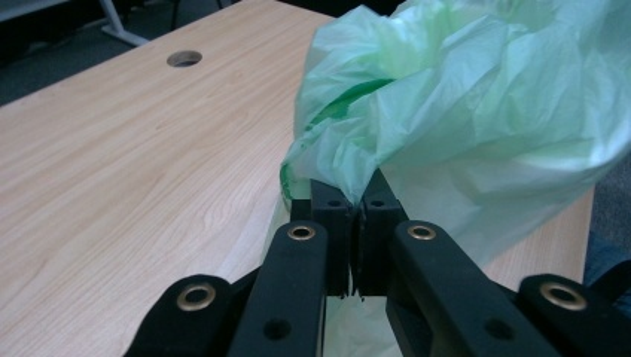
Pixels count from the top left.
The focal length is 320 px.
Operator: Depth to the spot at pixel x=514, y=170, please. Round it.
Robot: Depth: 13 centimetres.
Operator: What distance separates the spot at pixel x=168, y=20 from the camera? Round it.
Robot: It's 195 centimetres away.
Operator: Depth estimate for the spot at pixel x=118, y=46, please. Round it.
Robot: Around 179 centimetres.
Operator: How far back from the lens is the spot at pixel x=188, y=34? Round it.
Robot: 51 centimetres from the camera.
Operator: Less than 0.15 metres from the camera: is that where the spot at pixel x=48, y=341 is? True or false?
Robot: False
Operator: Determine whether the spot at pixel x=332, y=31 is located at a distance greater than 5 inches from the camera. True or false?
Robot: True
